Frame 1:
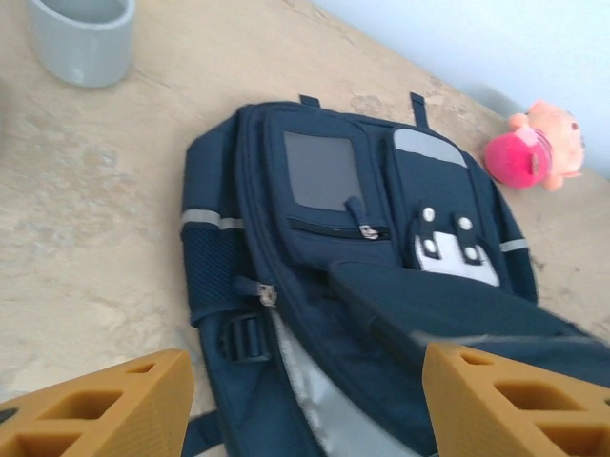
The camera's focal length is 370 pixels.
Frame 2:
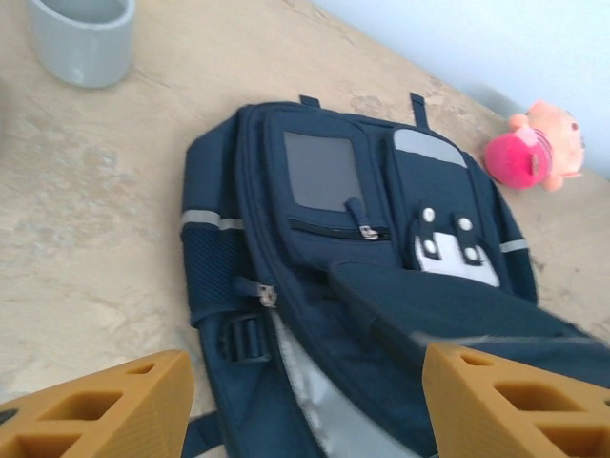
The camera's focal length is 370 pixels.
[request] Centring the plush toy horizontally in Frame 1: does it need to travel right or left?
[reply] left
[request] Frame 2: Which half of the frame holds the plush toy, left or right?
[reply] right
